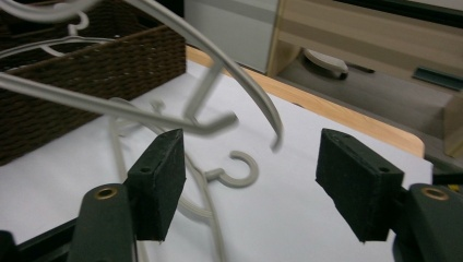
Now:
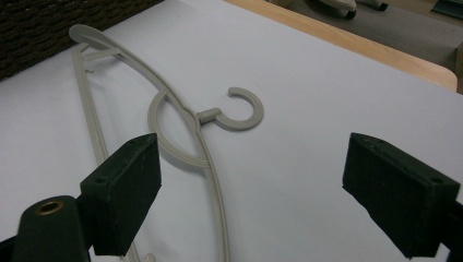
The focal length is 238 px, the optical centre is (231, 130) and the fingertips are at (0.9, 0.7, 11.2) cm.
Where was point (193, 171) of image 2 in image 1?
[200, 221]
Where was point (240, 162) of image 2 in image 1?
[238, 214]
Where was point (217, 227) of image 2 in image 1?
out of view
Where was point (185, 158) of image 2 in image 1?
[194, 210]
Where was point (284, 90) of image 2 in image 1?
[276, 153]
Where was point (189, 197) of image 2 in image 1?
[196, 242]
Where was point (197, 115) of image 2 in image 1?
[204, 173]
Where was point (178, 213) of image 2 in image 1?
[187, 256]
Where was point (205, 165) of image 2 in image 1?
[210, 216]
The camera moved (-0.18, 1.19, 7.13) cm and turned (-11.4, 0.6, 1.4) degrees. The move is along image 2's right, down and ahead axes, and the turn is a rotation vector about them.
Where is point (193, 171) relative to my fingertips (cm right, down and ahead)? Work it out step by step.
Same point in image 1: (200, 221)
Lens distortion: small
Corrected for the turn = (200, 221) rotated by (11.4, -0.6, -1.4) degrees = (201, 171)
Parallax in x = 201 - 193 = 8 px, too small to triangulate
Estimated depth ~ 23.5 cm
Right of the camera = (x - centre x) * depth / focal length = (193 - 231) * 23.5 / 238 = -3.8 cm
Down from the camera = (y - centre y) * depth / focal length = (171 - 130) * 23.5 / 238 = 4.0 cm
Offset = (right, down, depth) - fingertips = (-3.8, 4.0, 23.5) - (0.9, 0.7, 11.2) = (-4.7, 3.3, 12.3) cm
Between the fingers? no
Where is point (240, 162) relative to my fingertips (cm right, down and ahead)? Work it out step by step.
Same point in image 1: (238, 214)
Lens distortion: small
Corrected for the turn = (238, 214) rotated by (11.4, -0.6, -1.4) degrees = (237, 163)
Parallax in x = 237 - 240 = -3 px, too small to triangulate
Estimated depth ~ 24.5 cm
Right of the camera = (x - centre x) * depth / focal length = (240 - 231) * 24.5 / 238 = 0.9 cm
Down from the camera = (y - centre y) * depth / focal length = (162 - 130) * 24.5 / 238 = 3.3 cm
Offset = (right, down, depth) - fingertips = (0.9, 3.3, 24.5) - (0.9, 0.7, 11.2) = (0.0, 2.6, 13.3) cm
Between the fingers? no
